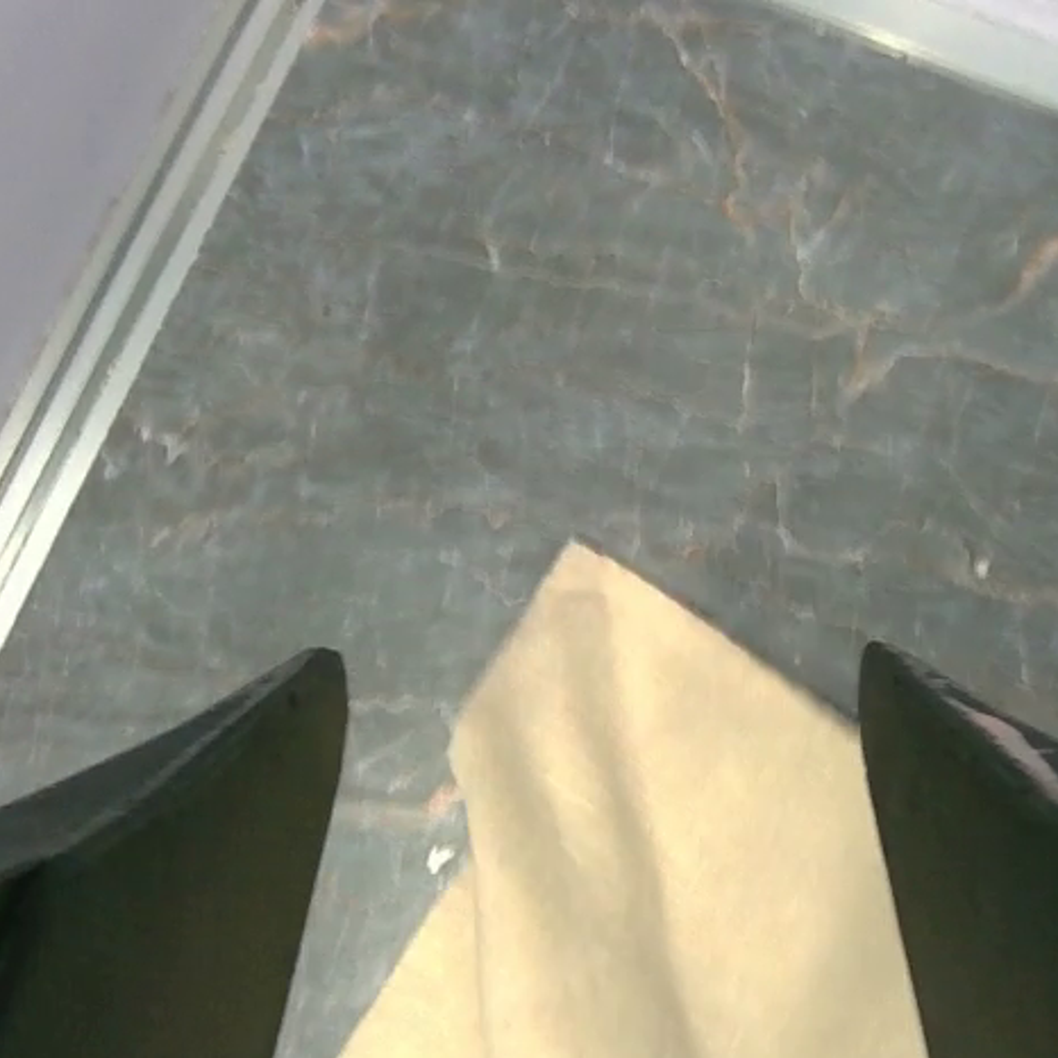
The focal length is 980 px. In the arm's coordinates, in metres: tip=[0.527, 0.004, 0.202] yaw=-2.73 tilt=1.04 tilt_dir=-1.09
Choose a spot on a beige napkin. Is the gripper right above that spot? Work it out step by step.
Beige napkin: pixel (657, 947)
Going straight down, the gripper lands at: (665, 684)
Gap right in the picture ≈ -0.004 m
Gap up in the picture ≈ -0.086 m
Picture right, in the arm's axes = (cos(yaw), sin(yaw)) = (cos(-2.73), sin(-2.73)) = (-0.916, -0.400)
Picture up, in the arm's axes = (-sin(yaw), cos(yaw)) = (0.400, -0.916)
Move = gap right · picture right + gap up · picture up = -0.004 · (-0.916, -0.400) + (-0.086) · (0.400, -0.916) = (-0.031, 0.080) m
Target = tip + move = (0.527, 0.004) + (-0.031, 0.080) = (0.496, 0.084) m
Distance to move = √((-0.031)² + 0.080²) = 0.086 m
Lined up (within 0.02 m)? 0.086 ≥ 0.02, so no
